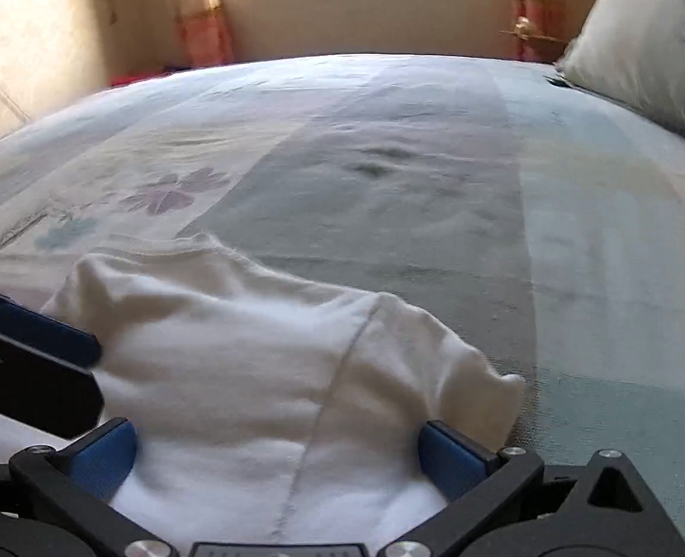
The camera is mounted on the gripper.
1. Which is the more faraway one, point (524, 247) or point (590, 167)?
point (590, 167)
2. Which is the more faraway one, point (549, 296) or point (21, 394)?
point (549, 296)
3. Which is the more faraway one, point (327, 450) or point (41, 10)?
point (41, 10)
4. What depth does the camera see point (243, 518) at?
~9.7 cm
